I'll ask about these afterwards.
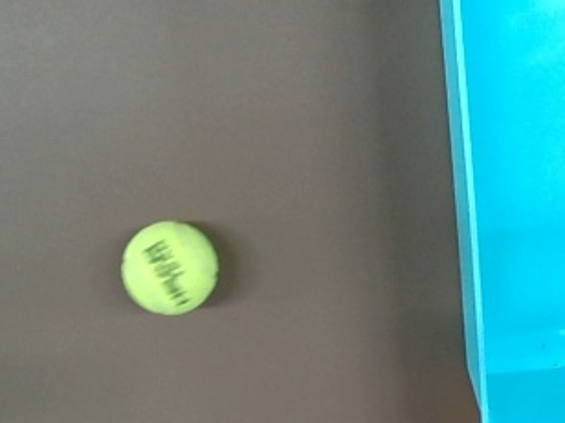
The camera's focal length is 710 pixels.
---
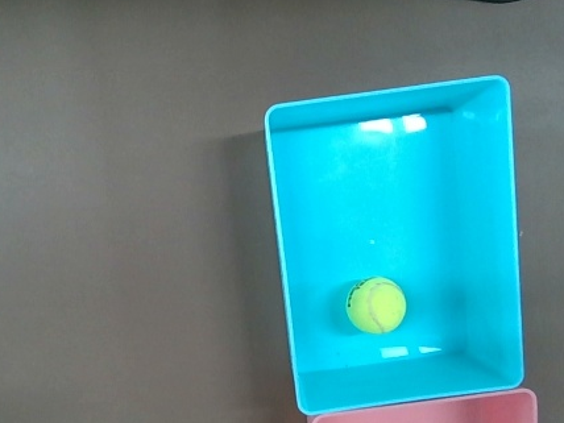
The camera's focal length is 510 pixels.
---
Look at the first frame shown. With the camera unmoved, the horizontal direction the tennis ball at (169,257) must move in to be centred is right.
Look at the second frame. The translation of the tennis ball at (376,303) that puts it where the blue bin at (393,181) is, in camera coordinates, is 1.3 inches right, 5.6 inches up and 1.6 inches forward.
